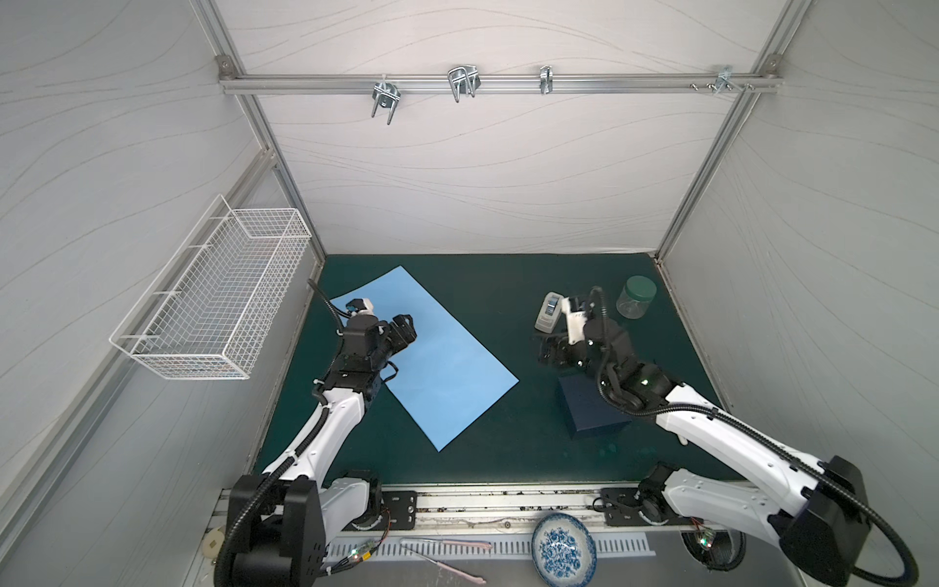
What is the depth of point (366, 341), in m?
0.639
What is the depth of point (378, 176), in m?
1.042
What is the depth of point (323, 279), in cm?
120.7
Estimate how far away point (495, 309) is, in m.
1.095
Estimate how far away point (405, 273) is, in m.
1.195
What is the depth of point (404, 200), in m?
1.103
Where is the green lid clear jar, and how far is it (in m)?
(634, 301), 1.028 m
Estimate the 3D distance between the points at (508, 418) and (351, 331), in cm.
45.9
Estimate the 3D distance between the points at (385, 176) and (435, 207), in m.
0.175
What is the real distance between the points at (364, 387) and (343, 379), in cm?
4.7
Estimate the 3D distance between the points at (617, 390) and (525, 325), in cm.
49.7
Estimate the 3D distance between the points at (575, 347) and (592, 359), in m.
0.090
